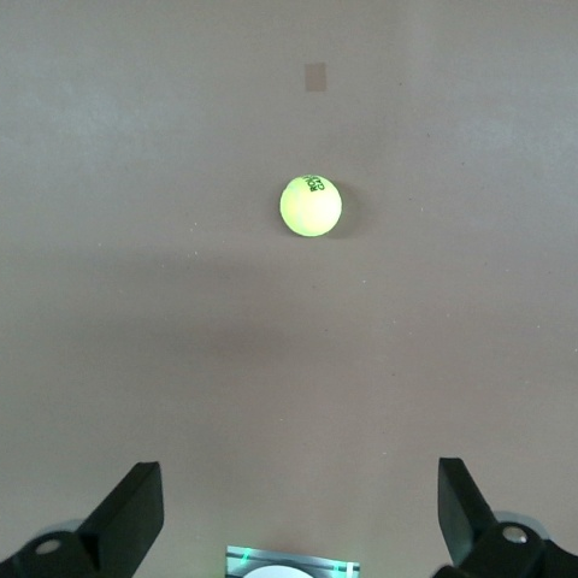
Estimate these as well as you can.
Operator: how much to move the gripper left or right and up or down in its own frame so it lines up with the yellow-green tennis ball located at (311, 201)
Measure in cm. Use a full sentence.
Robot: To center the yellow-green tennis ball located at (311, 201) on the tool axis, the gripper moves 1.3 cm left and 13.1 cm up.
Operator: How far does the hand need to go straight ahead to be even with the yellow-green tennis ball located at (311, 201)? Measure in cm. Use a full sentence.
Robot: For the fingertips to be even with the yellow-green tennis ball located at (311, 201), the arm must advance 34.5 cm.
